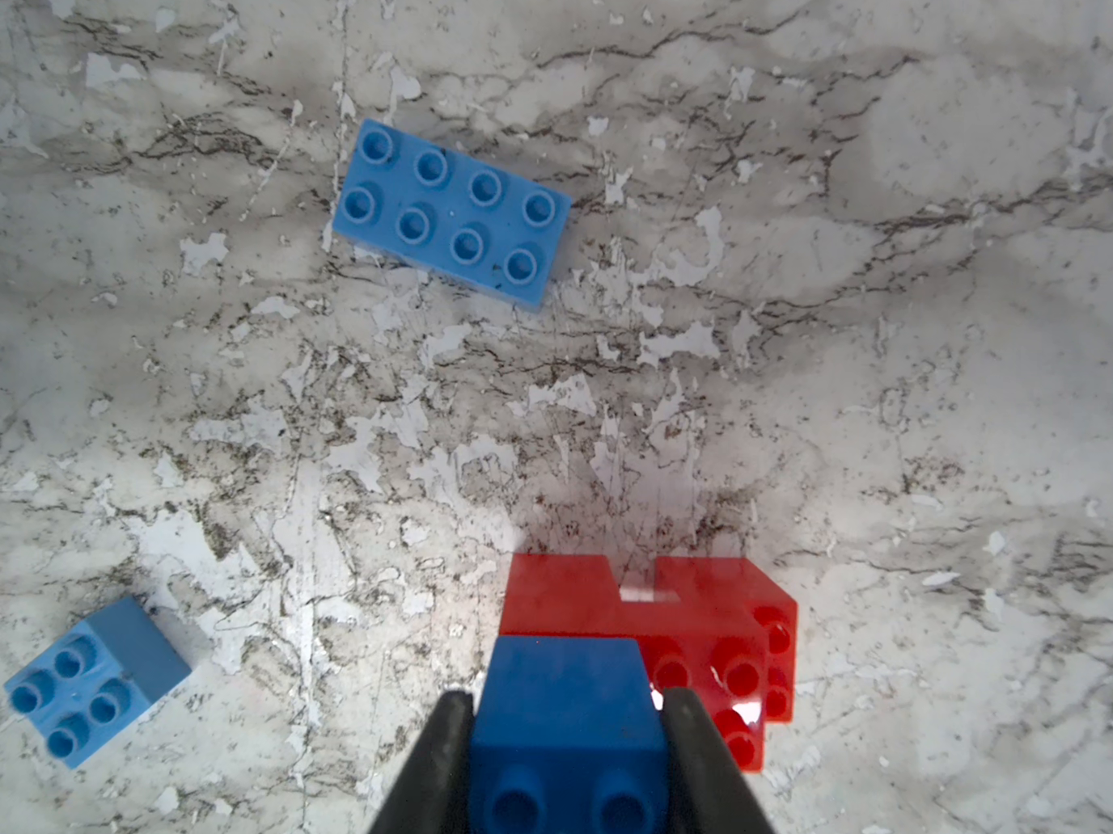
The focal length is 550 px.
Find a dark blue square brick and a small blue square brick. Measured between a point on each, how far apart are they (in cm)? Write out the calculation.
Dark blue square brick: at (569, 752), depth ≈ 7.4 cm
Small blue square brick: at (94, 681), depth ≈ 16.3 cm
Offset in the image plane ≈ 14.4 cm
Depth offset = 16.3 − 7.4 = 8.9 cm
Total distance = √(offset in the image plane² + depth offset²) = √(14.4² + 8.9²) = 16.9 cm
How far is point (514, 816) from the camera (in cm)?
7.2
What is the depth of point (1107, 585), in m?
0.187
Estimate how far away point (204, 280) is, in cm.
17.5
